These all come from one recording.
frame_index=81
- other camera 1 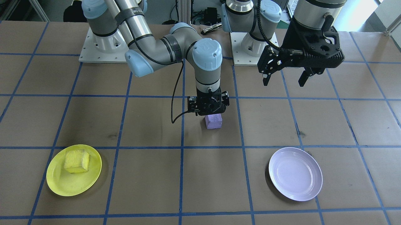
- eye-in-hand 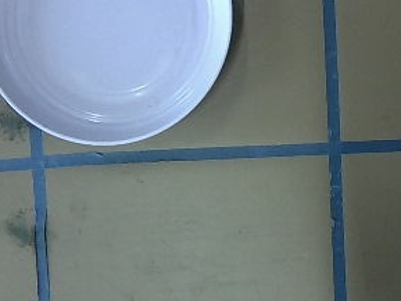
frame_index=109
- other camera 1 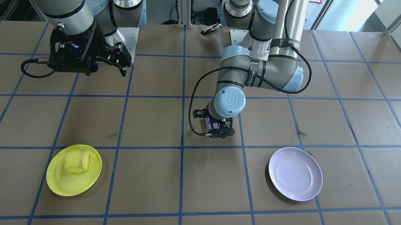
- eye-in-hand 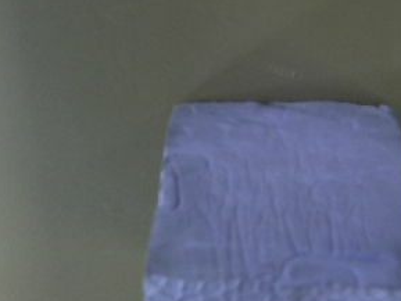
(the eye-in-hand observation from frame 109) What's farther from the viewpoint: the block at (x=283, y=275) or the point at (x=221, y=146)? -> point at (x=221, y=146)
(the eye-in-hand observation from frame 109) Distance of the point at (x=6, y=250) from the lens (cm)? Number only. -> 21.2
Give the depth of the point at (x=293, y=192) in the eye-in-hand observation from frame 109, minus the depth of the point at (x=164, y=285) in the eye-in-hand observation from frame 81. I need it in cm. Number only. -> -39.7
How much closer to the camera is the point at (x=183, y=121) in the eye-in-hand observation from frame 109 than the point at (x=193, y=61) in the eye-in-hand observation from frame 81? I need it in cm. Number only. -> 34.7
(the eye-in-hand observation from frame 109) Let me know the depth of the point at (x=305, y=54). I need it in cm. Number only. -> 16.1
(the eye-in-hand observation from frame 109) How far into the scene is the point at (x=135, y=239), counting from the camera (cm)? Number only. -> 20.4
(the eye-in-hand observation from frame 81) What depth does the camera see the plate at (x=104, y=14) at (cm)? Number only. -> 52.4
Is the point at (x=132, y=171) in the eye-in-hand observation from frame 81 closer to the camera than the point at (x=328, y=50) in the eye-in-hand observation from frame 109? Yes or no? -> No.
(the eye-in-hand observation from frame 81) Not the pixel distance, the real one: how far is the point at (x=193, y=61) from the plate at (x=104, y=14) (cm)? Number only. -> 8.1
